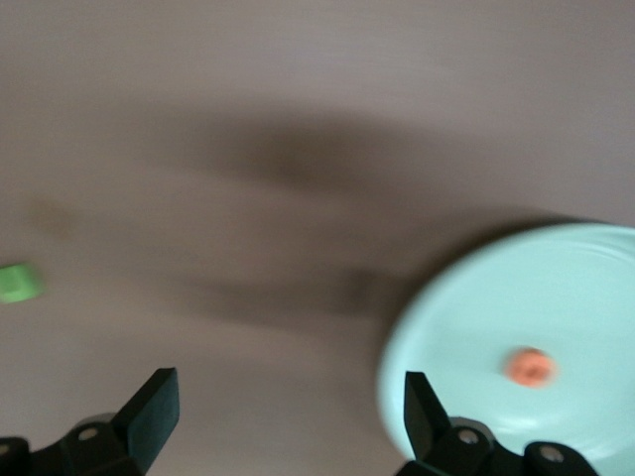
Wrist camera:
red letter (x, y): Not in this picture.
